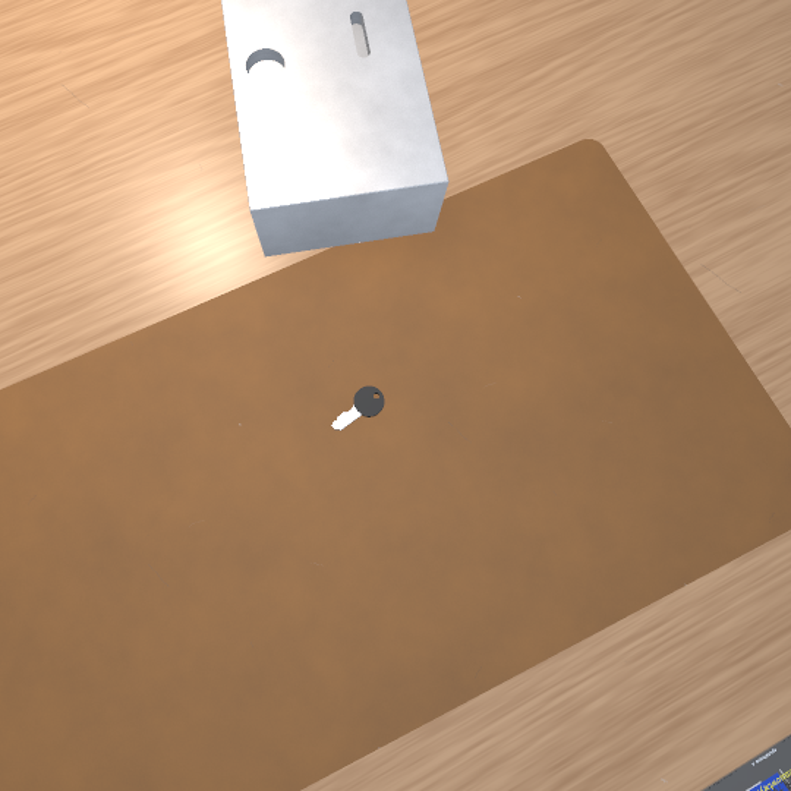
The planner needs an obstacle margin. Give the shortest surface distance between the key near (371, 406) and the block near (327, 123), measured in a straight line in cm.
approximately 10.1 cm
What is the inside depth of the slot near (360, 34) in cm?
approximately 0.9 cm
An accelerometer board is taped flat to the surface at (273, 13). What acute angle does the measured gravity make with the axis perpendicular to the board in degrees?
approximately 0°
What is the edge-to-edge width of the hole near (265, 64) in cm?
approximately 2.4 cm
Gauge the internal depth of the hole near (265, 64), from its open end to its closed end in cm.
approximately 0.9 cm
